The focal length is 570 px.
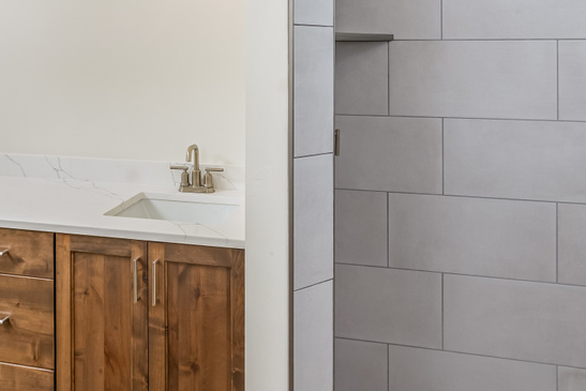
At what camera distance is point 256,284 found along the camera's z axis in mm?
1562

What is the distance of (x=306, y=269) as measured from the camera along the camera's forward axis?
5.10 feet

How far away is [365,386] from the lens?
2.37m

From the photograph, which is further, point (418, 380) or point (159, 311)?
point (418, 380)

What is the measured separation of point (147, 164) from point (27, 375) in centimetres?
92

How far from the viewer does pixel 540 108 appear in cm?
211

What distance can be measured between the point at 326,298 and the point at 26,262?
98cm

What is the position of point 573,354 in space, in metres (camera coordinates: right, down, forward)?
(1.02, 0.57, 2.21)

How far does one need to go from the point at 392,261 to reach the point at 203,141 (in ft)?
2.96

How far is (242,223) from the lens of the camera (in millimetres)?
1857

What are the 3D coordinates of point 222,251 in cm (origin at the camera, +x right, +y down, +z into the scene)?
(-21, 16, 169)

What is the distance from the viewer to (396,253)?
7.47 feet

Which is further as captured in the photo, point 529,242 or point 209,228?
point 529,242

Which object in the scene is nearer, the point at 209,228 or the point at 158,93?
the point at 209,228

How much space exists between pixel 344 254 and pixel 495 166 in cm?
67

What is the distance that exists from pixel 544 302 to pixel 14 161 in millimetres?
2263

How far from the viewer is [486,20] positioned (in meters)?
2.09

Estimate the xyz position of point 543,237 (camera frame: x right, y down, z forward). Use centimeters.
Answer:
(92, 15, 218)

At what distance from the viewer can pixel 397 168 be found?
223 cm

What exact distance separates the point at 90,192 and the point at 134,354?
748 millimetres

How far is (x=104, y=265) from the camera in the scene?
177 centimetres
